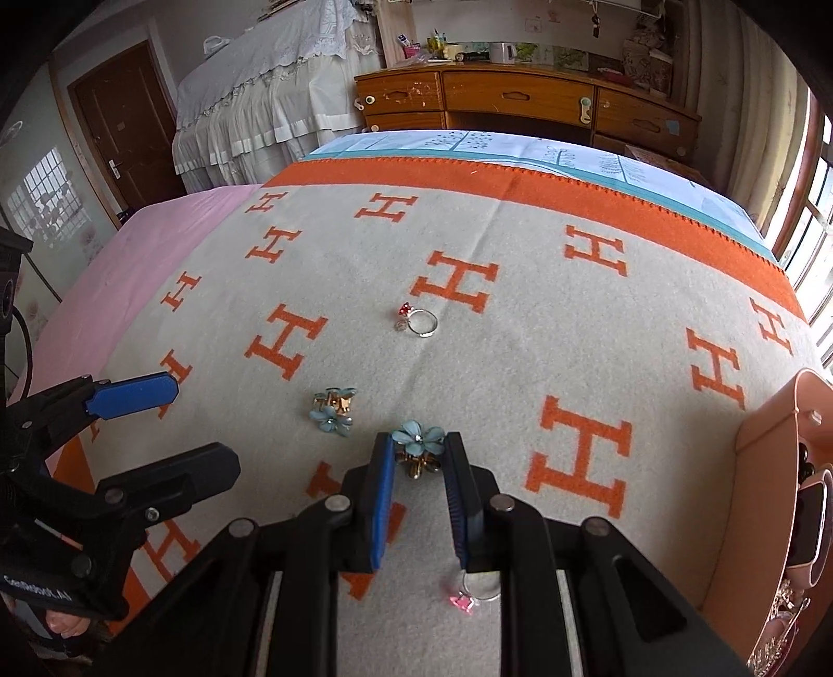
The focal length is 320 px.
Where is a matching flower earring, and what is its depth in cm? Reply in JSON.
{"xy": [333, 411], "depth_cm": 14.1}
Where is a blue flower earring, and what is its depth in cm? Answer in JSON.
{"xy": [417, 436], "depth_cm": 12.7}
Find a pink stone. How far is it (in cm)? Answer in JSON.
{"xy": [471, 594], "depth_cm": 9.4}
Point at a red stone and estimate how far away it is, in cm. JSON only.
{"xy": [419, 321], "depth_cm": 17.1}
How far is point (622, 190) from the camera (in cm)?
24.0
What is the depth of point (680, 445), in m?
0.109
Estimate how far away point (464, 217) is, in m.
0.225
